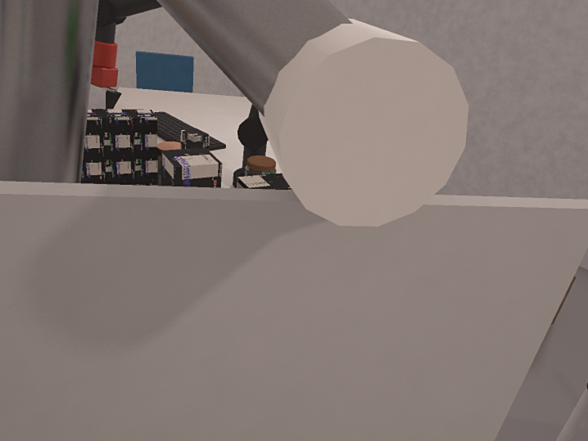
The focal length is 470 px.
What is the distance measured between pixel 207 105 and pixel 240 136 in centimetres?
78.1

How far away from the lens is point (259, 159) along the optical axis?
966 mm

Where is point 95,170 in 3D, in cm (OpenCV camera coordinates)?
(-37.9, -9.6, 89.1)

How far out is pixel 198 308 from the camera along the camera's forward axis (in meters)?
0.372

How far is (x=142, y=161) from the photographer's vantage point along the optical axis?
922 millimetres

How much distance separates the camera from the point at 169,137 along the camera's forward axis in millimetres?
1365

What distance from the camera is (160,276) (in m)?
0.351

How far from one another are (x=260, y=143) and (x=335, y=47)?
85.0cm

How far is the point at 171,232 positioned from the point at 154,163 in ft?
2.098

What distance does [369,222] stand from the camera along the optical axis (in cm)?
26.8

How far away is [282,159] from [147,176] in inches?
29.93

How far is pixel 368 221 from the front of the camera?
0.876 feet

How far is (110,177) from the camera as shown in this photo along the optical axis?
910 mm

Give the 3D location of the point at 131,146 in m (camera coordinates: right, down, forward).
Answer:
(-0.313, -0.144, 0.898)

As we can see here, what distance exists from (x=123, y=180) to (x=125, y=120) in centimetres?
12.1

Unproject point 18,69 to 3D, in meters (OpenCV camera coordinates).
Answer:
(-0.230, -0.126, 0.389)

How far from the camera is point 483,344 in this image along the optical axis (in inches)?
18.37

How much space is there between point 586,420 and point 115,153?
6.296ft
